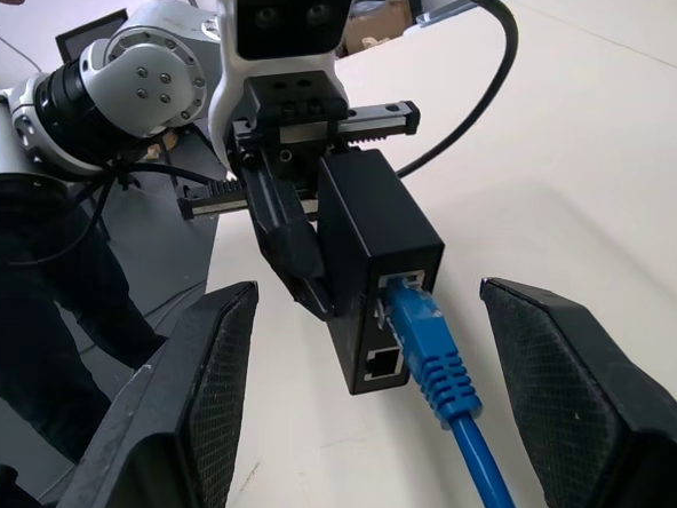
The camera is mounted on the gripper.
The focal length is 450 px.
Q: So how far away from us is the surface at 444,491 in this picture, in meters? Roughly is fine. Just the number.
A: 0.18
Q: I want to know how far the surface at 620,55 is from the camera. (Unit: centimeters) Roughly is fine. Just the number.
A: 38
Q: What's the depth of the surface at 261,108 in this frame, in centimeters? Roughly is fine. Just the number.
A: 15
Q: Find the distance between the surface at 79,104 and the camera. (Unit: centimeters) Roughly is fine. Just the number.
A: 23
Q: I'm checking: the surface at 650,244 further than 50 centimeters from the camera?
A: No.
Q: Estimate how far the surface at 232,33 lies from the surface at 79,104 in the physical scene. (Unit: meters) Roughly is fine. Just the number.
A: 0.13
